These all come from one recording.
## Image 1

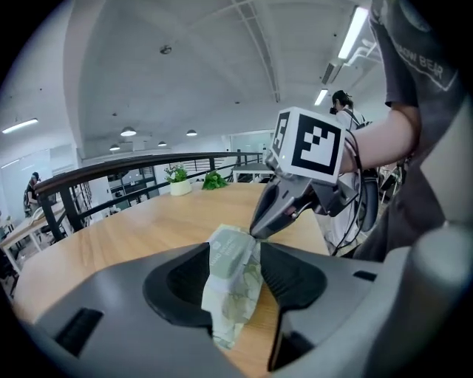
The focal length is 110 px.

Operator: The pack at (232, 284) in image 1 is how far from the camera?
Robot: 9.9 cm
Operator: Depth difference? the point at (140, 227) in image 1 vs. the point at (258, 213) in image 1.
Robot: 11.1 cm
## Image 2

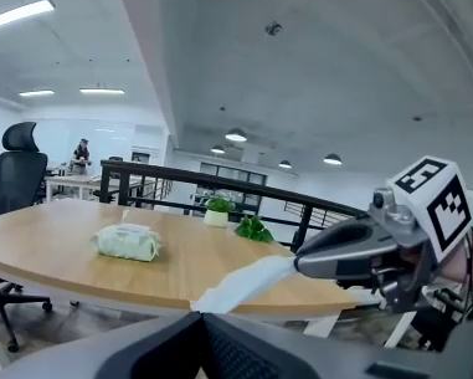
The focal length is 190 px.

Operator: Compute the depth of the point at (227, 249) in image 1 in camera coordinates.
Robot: 14.6 cm
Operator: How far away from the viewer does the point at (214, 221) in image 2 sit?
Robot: 96.4 cm
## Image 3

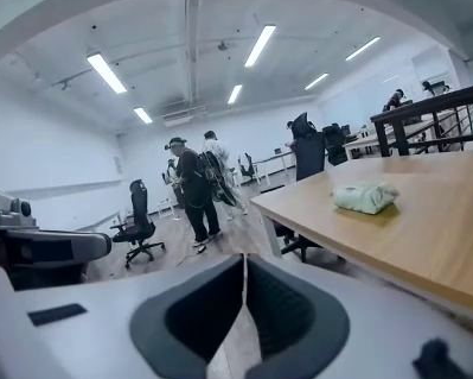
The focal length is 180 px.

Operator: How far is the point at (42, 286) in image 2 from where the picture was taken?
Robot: 22.1 cm
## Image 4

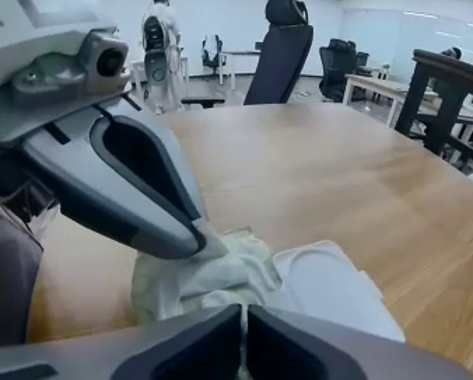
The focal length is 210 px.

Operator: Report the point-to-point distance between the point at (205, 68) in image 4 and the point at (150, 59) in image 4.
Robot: 245.2 cm
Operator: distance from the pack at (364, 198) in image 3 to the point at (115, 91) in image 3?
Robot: 369.0 cm
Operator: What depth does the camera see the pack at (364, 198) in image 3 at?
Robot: 40.5 cm
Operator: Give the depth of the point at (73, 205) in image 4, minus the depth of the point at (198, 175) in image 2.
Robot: -114.2 cm
